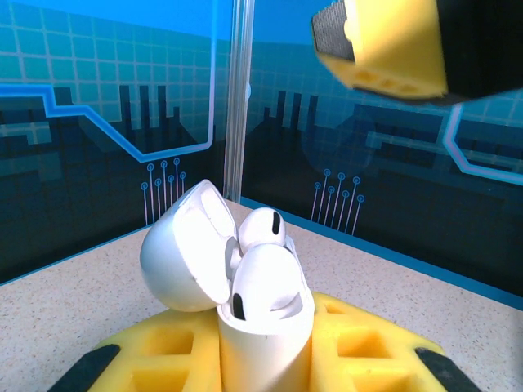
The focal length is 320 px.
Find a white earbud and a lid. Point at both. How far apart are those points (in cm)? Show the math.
White earbud: at (267, 282), depth ≈ 6.6 cm
Lid: at (184, 247), depth ≈ 5.8 cm
Offset across the image ≈ 1.8 cm
Depth offset = 6.6 - 5.8 = 0.8 cm
Straight-line distance = √(offset across the image² + depth offset²) = √(1.8² + 0.8²) = 2.0 cm
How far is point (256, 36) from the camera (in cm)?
77.0
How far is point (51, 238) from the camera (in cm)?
56.1
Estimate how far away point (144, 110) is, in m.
0.643
